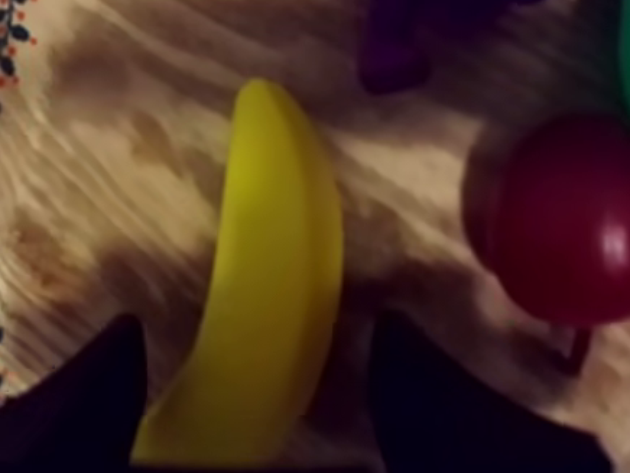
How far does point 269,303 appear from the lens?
116mm

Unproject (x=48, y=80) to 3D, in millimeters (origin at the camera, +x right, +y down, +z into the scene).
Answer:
(-79, -46, 149)

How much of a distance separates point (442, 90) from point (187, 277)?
0.086 meters

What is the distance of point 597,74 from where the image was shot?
0.135 meters

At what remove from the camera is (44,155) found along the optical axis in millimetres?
152

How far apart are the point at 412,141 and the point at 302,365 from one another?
0.210 ft

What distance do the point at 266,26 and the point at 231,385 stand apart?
0.306ft

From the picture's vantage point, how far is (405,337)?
4.47 inches

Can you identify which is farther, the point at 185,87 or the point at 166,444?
the point at 185,87

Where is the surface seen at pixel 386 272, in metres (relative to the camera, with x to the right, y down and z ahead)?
(0.019, 0.010, 0.148)

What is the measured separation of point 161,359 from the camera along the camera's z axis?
0.512ft

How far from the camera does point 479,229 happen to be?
0.144 m

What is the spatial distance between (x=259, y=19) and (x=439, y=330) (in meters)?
0.097

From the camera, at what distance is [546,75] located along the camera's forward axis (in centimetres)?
13.7

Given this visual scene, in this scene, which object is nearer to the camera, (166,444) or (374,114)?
(166,444)

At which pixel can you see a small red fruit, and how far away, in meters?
(587, 220), 0.100 meters

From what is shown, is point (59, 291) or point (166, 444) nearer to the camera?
point (166, 444)

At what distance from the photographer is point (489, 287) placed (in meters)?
0.145
